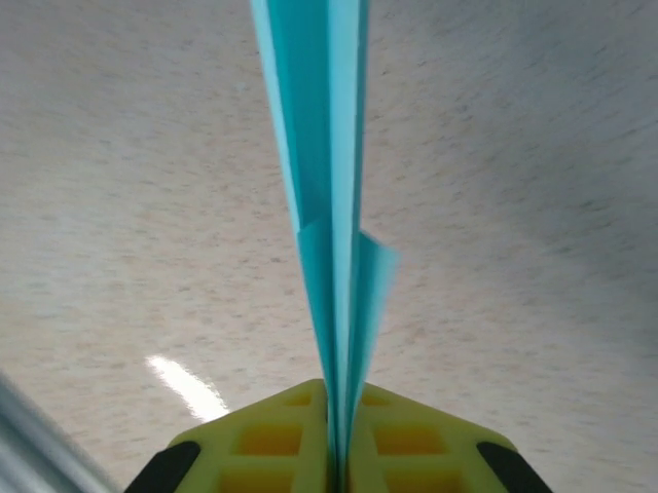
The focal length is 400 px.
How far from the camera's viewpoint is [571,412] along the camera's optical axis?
0.230 meters

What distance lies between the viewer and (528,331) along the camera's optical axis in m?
0.241

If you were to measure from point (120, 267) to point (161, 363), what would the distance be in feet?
0.253

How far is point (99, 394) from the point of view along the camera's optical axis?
0.917 ft

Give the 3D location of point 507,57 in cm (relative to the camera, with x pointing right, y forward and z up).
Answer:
(12.0, 27.1, 13.2)

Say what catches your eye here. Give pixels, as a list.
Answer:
- paper plane (329,155)

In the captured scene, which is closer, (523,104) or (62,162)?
(523,104)

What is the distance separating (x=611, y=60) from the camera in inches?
10.21

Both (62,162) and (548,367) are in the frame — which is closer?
(548,367)

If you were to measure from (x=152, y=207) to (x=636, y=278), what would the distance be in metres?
0.323

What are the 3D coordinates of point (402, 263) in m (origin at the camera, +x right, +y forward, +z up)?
(0.046, 0.260, -0.008)

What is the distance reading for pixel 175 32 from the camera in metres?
0.321

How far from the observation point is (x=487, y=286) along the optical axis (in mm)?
249

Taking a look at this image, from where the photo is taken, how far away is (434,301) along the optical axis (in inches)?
9.95

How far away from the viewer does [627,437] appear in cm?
22.3

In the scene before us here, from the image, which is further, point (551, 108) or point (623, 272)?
point (551, 108)

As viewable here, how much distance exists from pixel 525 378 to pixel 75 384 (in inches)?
11.88

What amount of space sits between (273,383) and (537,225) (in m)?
0.195
